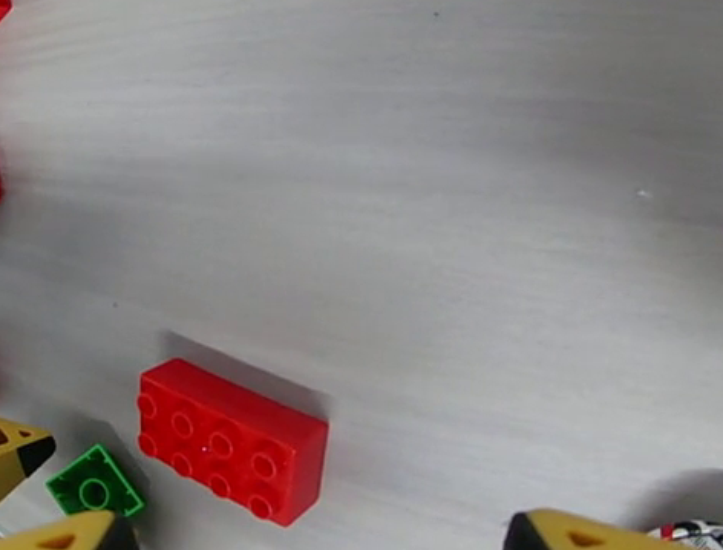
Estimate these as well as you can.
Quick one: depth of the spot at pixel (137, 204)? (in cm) 21.4 centimeters
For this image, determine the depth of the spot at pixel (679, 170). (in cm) 13.2 centimeters
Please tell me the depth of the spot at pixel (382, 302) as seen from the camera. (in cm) 17.6 centimeters
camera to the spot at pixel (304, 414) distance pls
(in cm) 19.8 centimeters
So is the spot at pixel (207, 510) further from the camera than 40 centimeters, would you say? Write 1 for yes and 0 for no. 0
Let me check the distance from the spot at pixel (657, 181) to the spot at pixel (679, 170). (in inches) 0.2 inches
